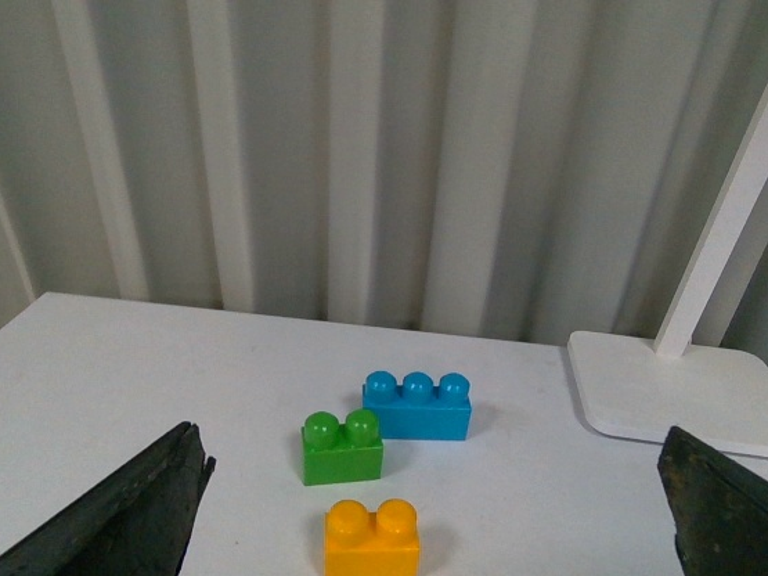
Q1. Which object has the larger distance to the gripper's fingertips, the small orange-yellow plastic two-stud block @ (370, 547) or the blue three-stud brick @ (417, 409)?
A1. blue three-stud brick

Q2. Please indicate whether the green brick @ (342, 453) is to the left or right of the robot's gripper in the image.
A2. left

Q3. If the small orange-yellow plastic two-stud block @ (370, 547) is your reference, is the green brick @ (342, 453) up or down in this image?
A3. up

